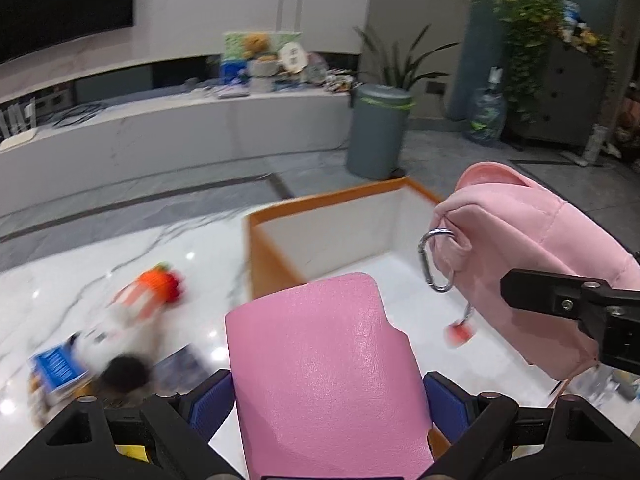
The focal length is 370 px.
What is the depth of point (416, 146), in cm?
201.1
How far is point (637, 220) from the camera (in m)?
1.931
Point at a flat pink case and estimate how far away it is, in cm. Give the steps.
Pixel: (327, 374)
Opposite edges: (237, 402), (419, 372)
Apparent size = √((419 - 237)² + (402 - 372)²) = 184 px
Actual size ≈ 7.4 cm
Distance from the camera = focal length × actual size / apparent size = 370 × 7.4 / 184 = 14.9 cm
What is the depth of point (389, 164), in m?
1.553
